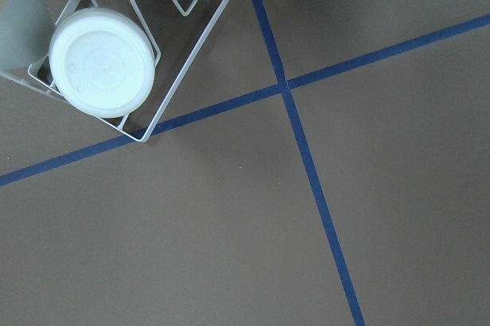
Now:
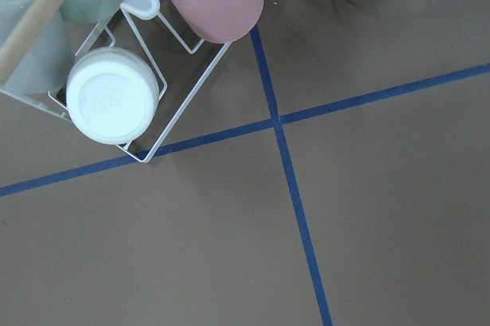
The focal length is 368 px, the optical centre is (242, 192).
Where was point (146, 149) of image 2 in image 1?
[143, 127]
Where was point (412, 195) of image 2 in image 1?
[434, 157]
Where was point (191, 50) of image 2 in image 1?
[185, 11]
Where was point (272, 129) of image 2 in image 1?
[280, 95]
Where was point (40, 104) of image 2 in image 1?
[22, 80]
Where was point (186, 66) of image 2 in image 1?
[180, 31]
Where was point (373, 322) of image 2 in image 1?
[399, 295]
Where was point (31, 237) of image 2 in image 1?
[25, 233]
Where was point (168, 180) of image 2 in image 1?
[169, 160]
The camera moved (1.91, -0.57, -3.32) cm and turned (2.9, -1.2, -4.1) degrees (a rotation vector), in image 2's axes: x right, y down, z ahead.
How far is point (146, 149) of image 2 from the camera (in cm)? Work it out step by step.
Same point in image 1: (143, 127)
Lens distortion: small
With the camera's turn undone = (143, 127) rotated by (-2.9, 1.2, 4.1) degrees = (156, 140)
Shift in x = 156 - 146 = 10 px
Pixels from centre = 156 - 242 = -86 px
Depth = (focal length * move right - pixels from centre * move ahead) / shift = (368 * 1.91 - (-86) * (-3.32)) / 10 = (702.88 - 285.52) / 10 = 417.36 / 10 = 41.7 cm
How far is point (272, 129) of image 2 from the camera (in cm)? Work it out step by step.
Same point in image 1: (280, 95)
Lens distortion: small
With the camera's turn undone = (280, 95) rotated by (-2.9, 1.2, 4.1) degrees = (293, 118)
Shift in x = 293 - 272 = 21 px
Pixels from centre = 293 - 242 = 51 px
Depth = (focal length * move right - pixels from centre * move ahead) / shift = (368 * 1.91 - 51 * (-3.32)) / 21 = (702.88 - (-169.32)) / 21 = 872.2 / 21 = 41.5 cm
